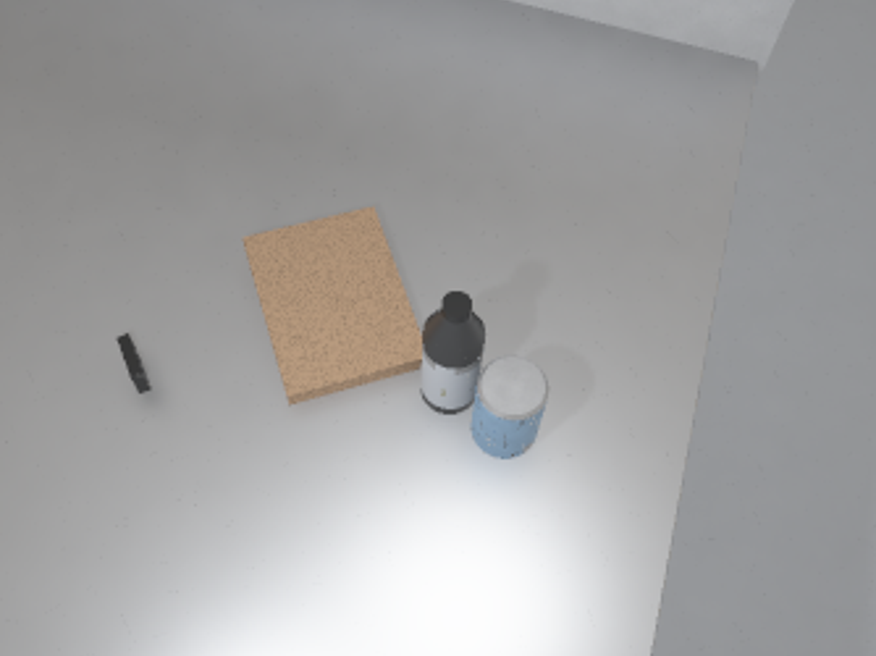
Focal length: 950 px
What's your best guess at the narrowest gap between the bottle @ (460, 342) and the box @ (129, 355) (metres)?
0.300
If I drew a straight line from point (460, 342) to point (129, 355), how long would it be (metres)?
0.371
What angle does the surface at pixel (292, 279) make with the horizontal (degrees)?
0
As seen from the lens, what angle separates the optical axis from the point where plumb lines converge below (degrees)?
30
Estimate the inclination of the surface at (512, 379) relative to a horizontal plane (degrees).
0
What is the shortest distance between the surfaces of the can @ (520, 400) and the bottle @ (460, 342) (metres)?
0.009
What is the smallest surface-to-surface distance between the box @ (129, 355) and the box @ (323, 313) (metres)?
0.140
